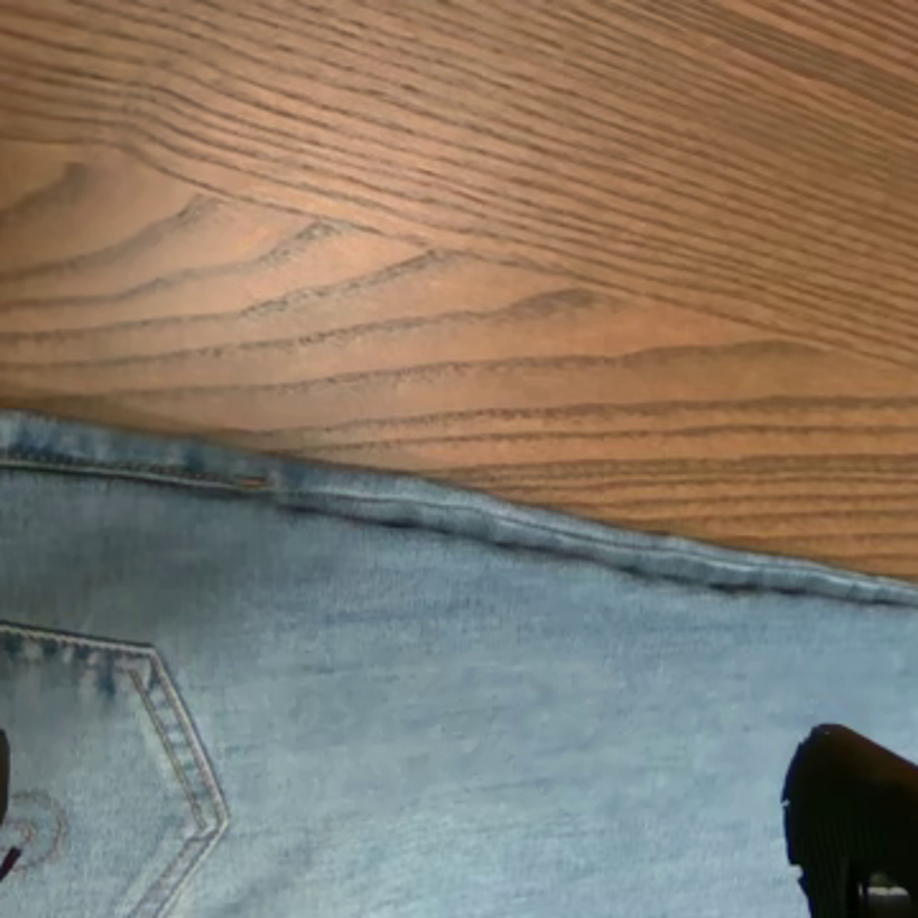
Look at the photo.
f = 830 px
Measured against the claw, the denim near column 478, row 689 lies right.
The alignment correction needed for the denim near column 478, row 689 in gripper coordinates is 2.5 centimeters to the right and 11.2 centimeters down.
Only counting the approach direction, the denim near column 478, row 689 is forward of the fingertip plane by 13.8 centimeters.
